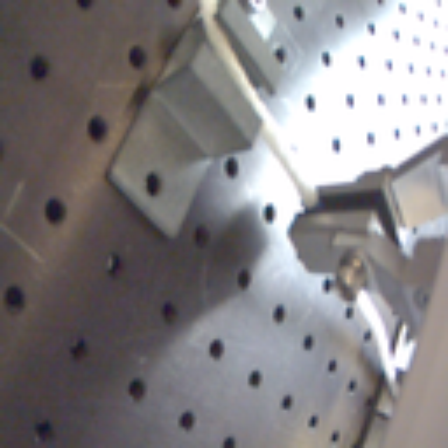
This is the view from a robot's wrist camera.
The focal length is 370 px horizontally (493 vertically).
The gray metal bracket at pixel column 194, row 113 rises 0.028 m from the table.
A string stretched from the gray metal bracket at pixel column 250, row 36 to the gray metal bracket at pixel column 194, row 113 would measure 0.026 m.
